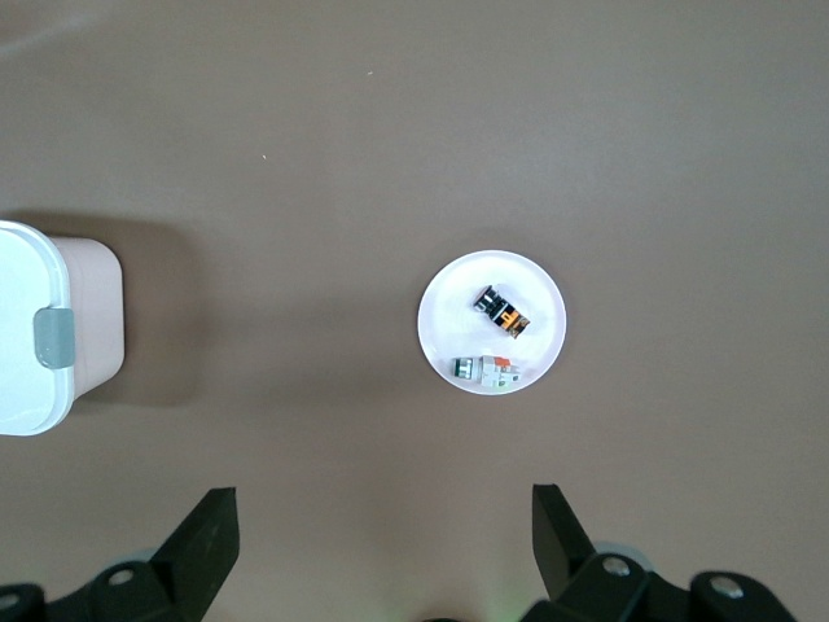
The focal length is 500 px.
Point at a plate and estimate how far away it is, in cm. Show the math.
Position in the image: (454, 331)
Edge pixels: (417, 322), (565, 322)
Size in the image = 565 - 417 = 148 px
Physical size ~ 18.5 cm
Distance from the camera = focal length * physical size / size in the image = 500 * 18.5 / 148 = 62.5 cm
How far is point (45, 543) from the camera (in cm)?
75.7
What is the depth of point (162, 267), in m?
0.67
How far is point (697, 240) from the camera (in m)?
0.61
